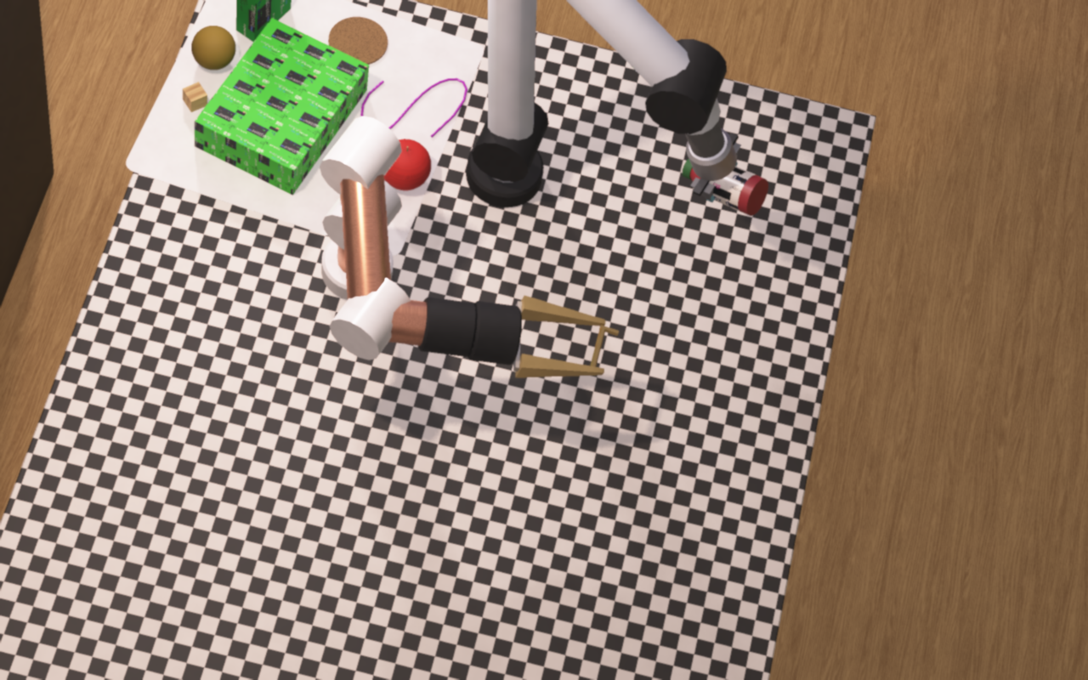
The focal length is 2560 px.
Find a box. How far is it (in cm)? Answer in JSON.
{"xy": [281, 106], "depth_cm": 375.5}
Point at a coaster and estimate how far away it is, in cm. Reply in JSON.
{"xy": [359, 38], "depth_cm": 391.0}
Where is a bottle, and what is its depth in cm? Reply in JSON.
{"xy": [736, 189], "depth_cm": 360.4}
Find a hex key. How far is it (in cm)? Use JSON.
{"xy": [599, 342], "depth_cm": 349.7}
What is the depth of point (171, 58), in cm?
478.3
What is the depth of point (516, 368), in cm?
345.1
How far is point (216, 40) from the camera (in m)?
3.802
